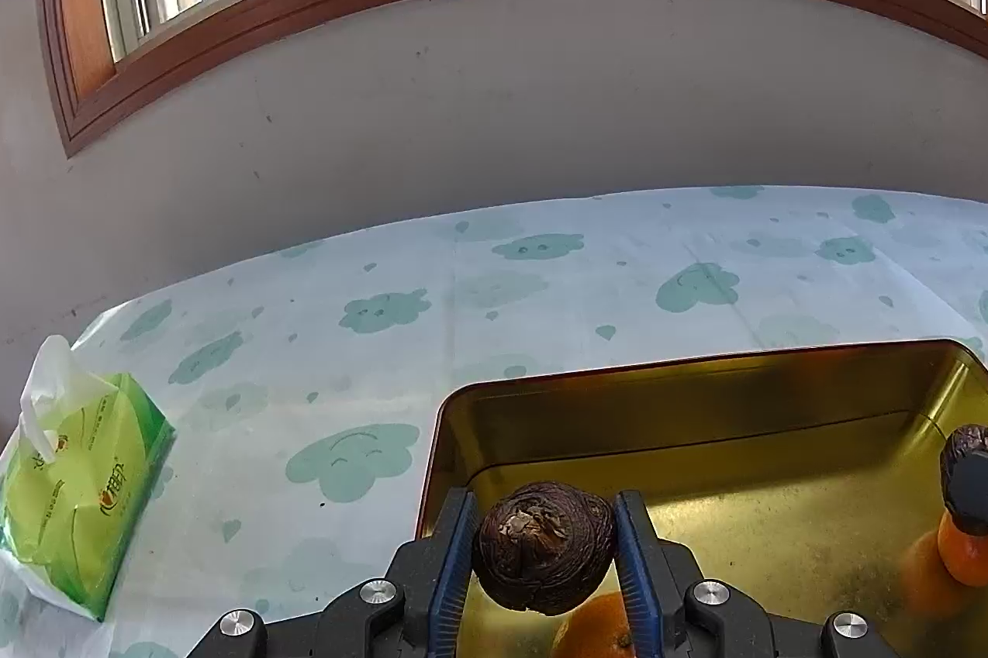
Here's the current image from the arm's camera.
For the dark wrinkled fruit at pixel (544, 547), the width is 3.3 cm.
Measured point to point, the gold tin at pixel (696, 396) and the dark wrinkled fruit at pixel (544, 547) are 10.0 cm apart.
Measured from the camera, the gold tin at pixel (696, 396) is 17.7 cm away.
The distance from the camera to the dark wrinkled fruit at pixel (544, 547) is 10.3 cm.
